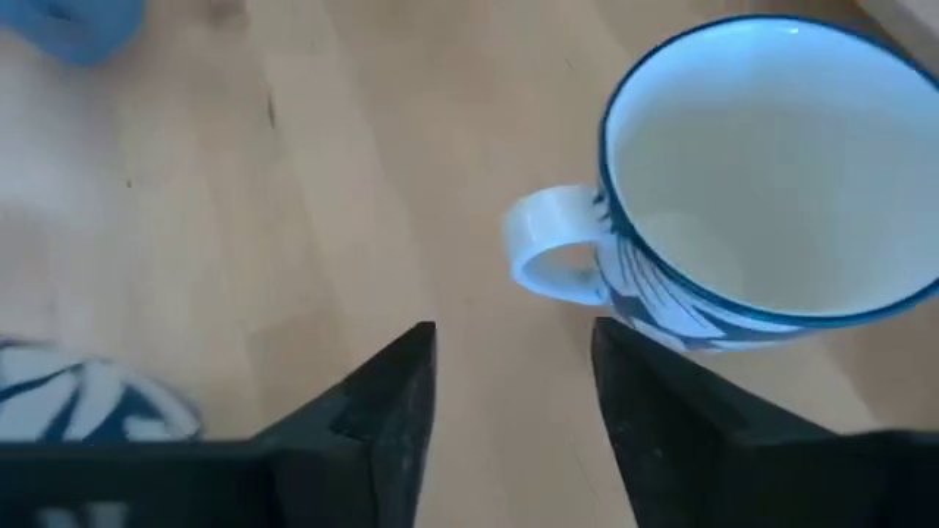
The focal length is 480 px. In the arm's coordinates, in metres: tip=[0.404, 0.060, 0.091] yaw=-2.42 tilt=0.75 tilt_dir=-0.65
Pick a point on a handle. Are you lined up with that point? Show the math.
Handle: at (552, 220)
Going straight down, the gripper lands at: (536, 394)
Error right in the image ≈ 0.010 m
Error up in the image ≈ 0.033 m
Image right, in the arm's axes = (cos(yaw), sin(yaw)) = (cos(-2.42), sin(-2.42)) = (-0.751, -0.661)
Image up, in the arm's axes = (-sin(yaw), cos(yaw)) = (0.661, -0.751)
Move = error right · image right + error up · image up = 0.010 · (-0.751, -0.661) + 0.033 · (0.661, -0.751) = (0.014, -0.031) m
Goal = tip + move = (0.404, 0.060) + (0.014, -0.031) = (0.418, 0.029) m
Distance to move = √(0.014² + (-0.031)²) = 0.034 m
Lined up (within 0.02 m)? 0.034 ≥ 0.02, so no
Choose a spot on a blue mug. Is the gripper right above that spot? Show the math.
Blue mug: at (79, 30)
Going straight down, the gripper lands at: (536, 394)
Error right in the image ≈ -0.251 m
Error up in the image ≈ 0.202 m
Image right, in the arm's axes = (cos(yaw), sin(yaw)) = (cos(-2.42), sin(-2.42)) = (-0.751, -0.661)
Image up, in the arm's axes = (-sin(yaw), cos(yaw)) = (0.661, -0.751)
Move = error right · image right + error up · image up = -0.251 · (-0.751, -0.661) + 0.202 · (0.661, -0.751) = (0.322, 0.014) m
Goal = tip + move = (0.404, 0.060) + (0.322, 0.014) = (0.726, 0.074) m
Distance to move = √(0.322² + 0.014²) = 0.322 m
Lined up (within 0.02 m)? 0.322 ≥ 0.02, so no
